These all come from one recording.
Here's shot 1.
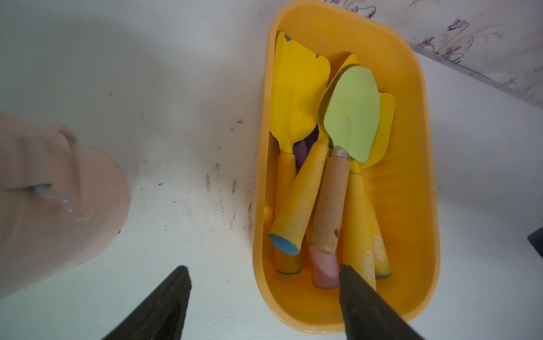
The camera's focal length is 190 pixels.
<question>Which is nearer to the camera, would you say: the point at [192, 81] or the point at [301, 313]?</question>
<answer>The point at [301, 313]</answer>
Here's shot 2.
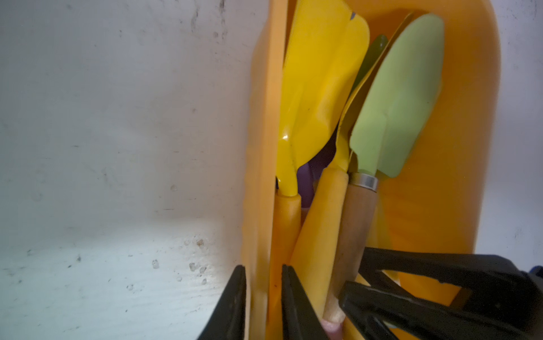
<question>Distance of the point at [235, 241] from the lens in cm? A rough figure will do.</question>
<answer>14 cm</answer>
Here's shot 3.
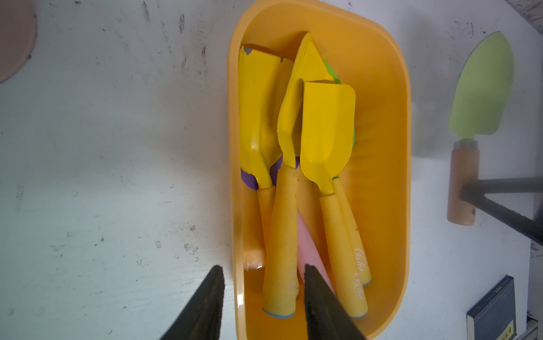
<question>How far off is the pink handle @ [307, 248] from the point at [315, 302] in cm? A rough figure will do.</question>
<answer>10 cm</answer>
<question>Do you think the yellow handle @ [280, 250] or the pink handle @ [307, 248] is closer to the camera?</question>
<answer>The yellow handle</answer>
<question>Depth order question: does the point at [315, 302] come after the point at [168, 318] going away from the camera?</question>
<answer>No</answer>
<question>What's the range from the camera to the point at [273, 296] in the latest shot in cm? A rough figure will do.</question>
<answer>14 cm</answer>
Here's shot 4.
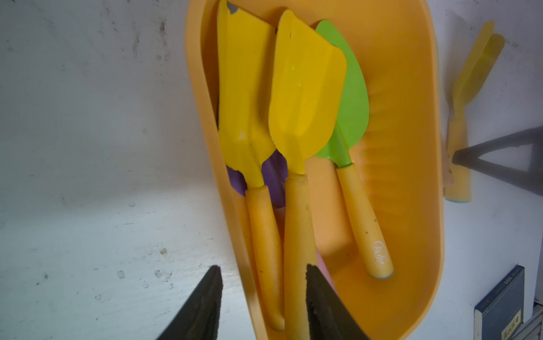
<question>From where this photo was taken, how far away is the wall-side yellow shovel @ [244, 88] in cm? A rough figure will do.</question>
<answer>12 cm</answer>
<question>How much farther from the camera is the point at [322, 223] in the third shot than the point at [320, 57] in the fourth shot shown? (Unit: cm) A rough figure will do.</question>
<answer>7 cm</answer>
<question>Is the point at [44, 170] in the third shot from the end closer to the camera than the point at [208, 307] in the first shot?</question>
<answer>Yes</answer>
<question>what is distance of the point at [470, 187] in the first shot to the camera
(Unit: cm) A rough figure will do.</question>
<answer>29 cm</answer>
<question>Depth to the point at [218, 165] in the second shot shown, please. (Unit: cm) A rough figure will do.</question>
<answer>13 cm</answer>
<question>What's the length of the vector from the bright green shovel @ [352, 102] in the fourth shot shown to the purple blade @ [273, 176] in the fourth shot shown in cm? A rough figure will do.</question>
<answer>10 cm</answer>
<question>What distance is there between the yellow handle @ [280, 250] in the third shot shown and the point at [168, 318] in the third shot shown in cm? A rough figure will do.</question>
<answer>11 cm</answer>
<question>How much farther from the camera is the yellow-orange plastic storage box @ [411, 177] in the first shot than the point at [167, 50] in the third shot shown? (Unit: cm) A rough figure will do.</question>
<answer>4 cm</answer>
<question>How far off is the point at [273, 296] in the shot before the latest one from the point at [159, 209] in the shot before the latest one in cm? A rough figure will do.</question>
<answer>11 cm</answer>
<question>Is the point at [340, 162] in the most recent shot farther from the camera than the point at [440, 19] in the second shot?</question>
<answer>Yes</answer>
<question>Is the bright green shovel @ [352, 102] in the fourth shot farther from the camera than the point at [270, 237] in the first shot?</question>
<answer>Yes</answer>
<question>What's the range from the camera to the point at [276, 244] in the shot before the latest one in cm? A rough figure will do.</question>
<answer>15 cm</answer>
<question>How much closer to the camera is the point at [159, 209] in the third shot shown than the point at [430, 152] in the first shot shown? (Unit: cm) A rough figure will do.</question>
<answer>3 cm</answer>
